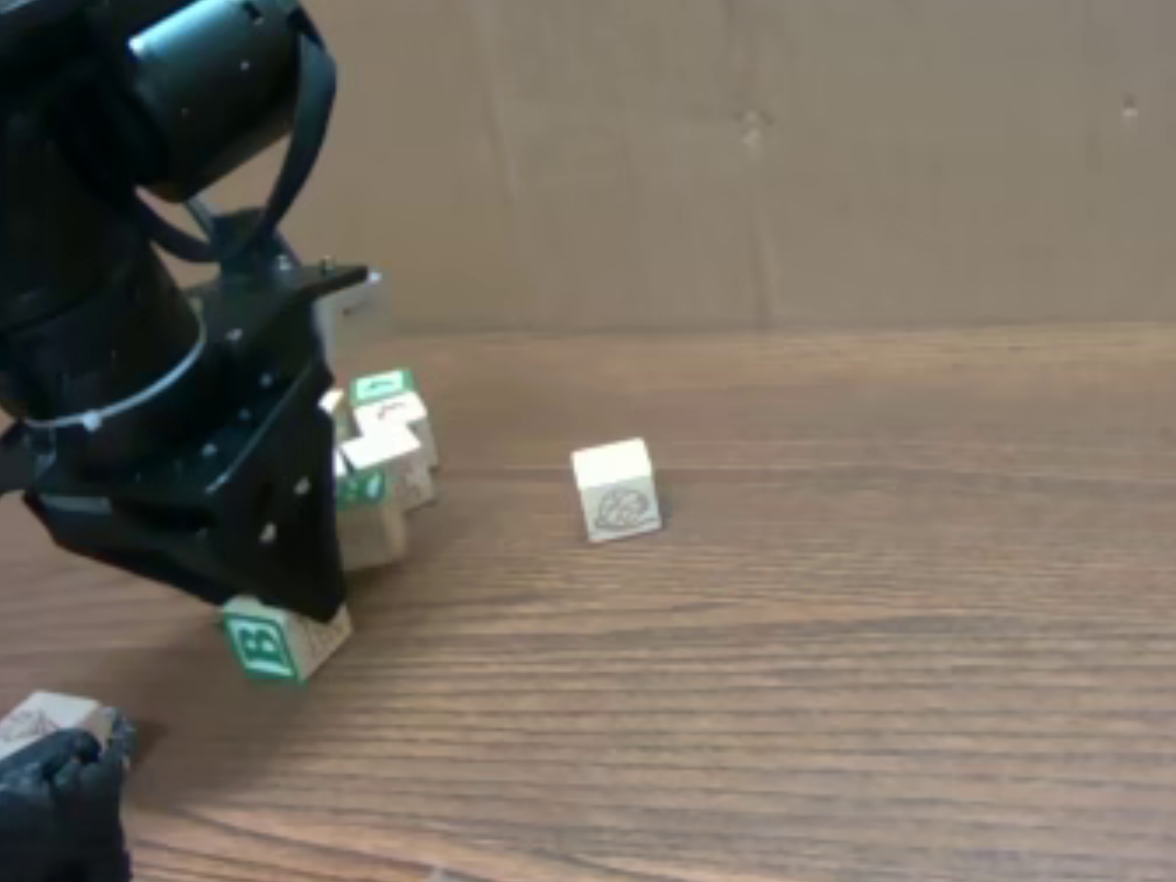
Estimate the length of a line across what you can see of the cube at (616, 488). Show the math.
True span: about 3.8 cm
Edge pixels: (607, 445), (626, 533)
Span in the image = sqrt((626 - 607)^2 + (533 - 445)^2) = 90 px
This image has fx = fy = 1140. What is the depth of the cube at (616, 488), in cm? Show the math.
Depth = focal length * true span / span in the image = 1140 * 3.8 / 90 = 48.1 cm
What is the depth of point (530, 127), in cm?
64.2
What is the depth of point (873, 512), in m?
0.467
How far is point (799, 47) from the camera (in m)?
0.582
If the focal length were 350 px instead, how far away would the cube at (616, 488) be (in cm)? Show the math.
Depth = focal length * true span / span in the image = 350 * 3.8 / 90 = 14.8 cm
